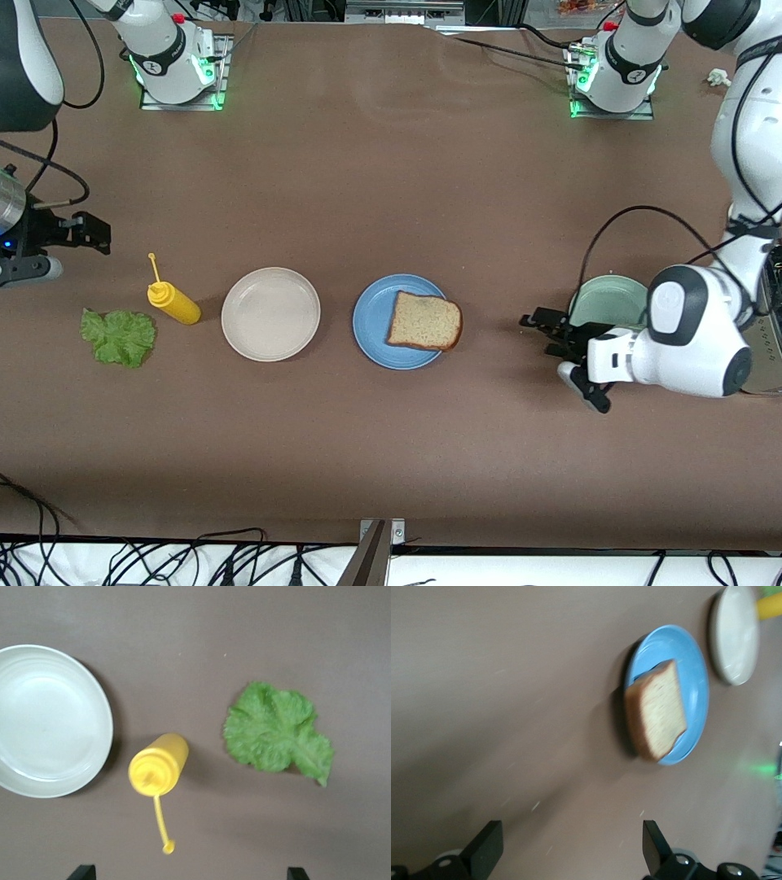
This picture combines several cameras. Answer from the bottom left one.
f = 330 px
<question>Find how much the lettuce at (278,732) is above or below the end effector axis, per the wrist camera. [m]</question>
<answer>Up 0.060 metres</answer>
<question>How far does the hand have to reach forward to get level with the lettuce at (278,732)? [m]</question>
<answer>0.272 metres</answer>
